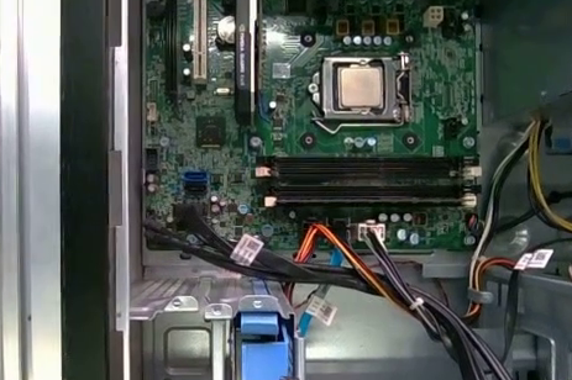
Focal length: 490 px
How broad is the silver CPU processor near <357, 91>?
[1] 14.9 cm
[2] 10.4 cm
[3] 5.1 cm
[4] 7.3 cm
[3]
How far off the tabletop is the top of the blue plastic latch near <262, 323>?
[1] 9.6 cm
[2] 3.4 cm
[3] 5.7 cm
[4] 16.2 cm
[4]
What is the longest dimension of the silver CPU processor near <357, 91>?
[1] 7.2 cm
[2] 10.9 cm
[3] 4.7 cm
[1]
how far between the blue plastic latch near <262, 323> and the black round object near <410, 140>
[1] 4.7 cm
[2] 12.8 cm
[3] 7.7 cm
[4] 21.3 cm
[4]
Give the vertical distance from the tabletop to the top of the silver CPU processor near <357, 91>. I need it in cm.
2.0 cm
